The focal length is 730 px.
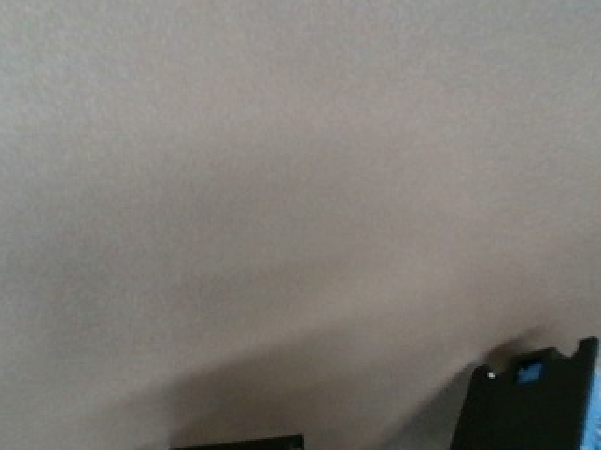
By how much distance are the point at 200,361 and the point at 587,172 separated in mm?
89

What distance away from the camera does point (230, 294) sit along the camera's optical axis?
0.15m

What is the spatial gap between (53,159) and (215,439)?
0.232 ft

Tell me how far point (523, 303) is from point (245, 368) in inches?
2.40

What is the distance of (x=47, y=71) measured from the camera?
0.453 ft

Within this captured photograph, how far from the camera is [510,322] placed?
6.05 inches

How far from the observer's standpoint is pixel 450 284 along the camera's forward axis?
0.496 feet

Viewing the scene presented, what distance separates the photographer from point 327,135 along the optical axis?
14.2 centimetres

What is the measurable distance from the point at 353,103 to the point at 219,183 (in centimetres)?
3.0

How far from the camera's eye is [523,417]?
0.14 metres

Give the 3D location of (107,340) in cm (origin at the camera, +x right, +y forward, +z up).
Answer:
(-4.2, 15.3, -2.5)

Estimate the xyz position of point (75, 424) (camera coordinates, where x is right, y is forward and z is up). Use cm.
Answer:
(-5.1, 15.9, -4.5)

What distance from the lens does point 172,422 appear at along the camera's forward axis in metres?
0.16

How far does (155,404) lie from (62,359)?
2.3 centimetres

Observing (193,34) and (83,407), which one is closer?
(193,34)

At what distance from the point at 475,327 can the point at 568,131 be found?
0.144ft

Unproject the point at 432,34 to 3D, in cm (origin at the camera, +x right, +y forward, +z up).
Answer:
(2.4, 13.8, 3.5)

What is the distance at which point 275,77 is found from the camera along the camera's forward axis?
13.9 centimetres

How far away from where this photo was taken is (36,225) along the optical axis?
14.6 cm
